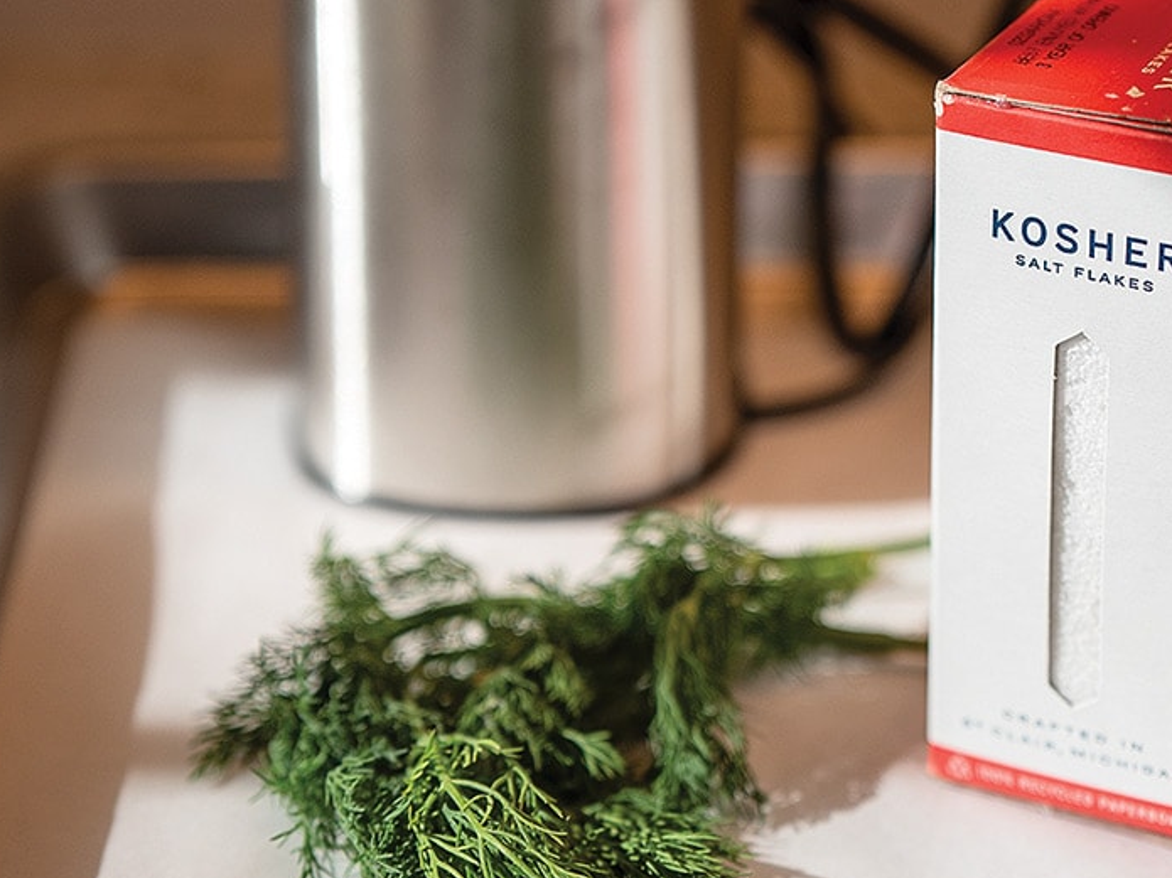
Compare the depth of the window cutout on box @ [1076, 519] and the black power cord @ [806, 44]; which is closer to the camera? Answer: The window cutout on box
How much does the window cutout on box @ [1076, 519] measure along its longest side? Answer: 7.2 centimeters
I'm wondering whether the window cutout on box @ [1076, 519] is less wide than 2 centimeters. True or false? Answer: True
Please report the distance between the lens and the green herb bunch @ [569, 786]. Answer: 67.4 centimeters
